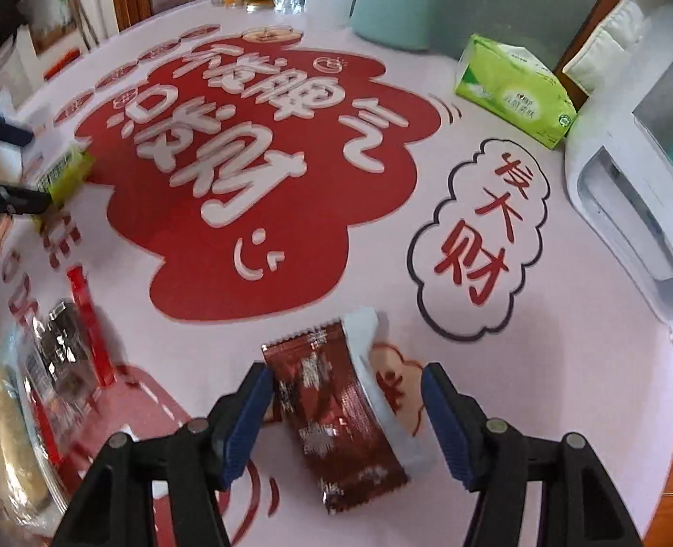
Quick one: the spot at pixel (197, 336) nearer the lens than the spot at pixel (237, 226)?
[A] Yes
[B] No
A
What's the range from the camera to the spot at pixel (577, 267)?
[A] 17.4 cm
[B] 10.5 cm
A
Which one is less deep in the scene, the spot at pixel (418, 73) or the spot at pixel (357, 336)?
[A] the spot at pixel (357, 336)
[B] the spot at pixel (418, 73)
A
